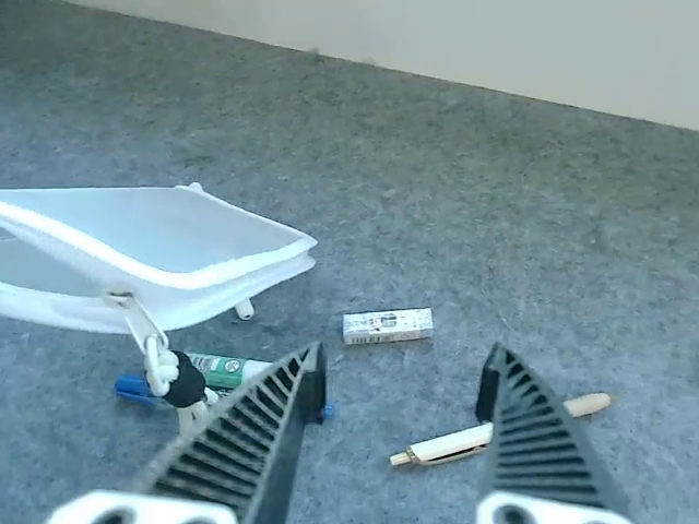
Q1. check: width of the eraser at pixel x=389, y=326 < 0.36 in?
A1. no

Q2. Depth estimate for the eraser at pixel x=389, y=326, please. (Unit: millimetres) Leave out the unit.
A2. 326

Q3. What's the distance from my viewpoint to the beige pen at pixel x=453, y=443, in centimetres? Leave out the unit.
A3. 28.9

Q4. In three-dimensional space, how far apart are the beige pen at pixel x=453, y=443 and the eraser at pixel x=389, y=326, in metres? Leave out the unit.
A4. 0.082

